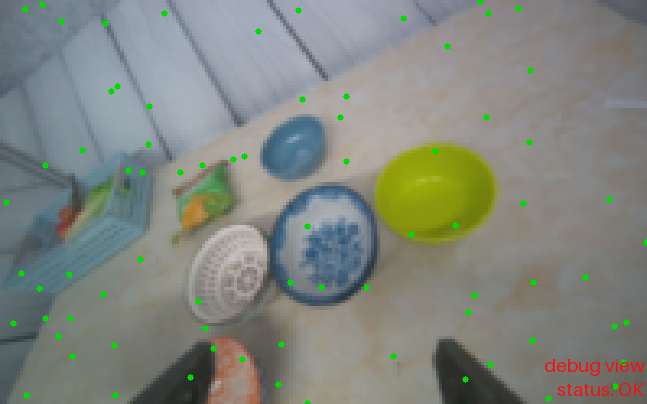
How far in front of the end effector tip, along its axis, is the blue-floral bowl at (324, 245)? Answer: 0.161 m
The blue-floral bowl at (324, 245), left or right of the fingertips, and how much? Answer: 0.002 m right
